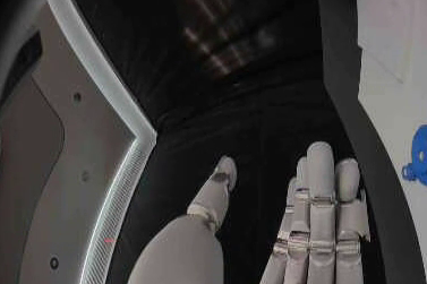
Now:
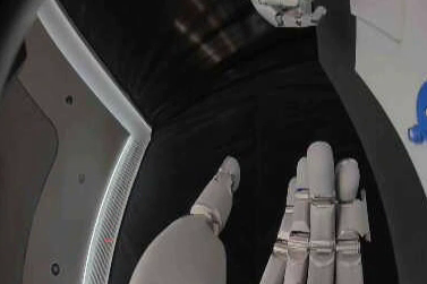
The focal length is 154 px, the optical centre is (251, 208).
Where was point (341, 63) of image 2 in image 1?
[344, 89]
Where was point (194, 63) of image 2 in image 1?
[202, 74]
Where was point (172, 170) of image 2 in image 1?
[176, 176]
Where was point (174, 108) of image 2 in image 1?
[181, 115]
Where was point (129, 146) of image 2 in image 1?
[134, 149]
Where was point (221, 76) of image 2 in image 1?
[228, 88]
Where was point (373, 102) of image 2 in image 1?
[372, 131]
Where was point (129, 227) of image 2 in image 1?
[130, 229]
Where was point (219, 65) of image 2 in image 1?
[227, 77]
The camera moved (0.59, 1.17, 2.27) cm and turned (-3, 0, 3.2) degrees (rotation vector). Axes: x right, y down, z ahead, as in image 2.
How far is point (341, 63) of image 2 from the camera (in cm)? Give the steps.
In image 1: (344, 89)
Lens distortion: too large to triangulate
Depth by eye ≈ 32.6 cm
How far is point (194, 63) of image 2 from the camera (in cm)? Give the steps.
In image 1: (202, 74)
Lens distortion: too large to triangulate
Depth by eye ≈ 99.6 cm
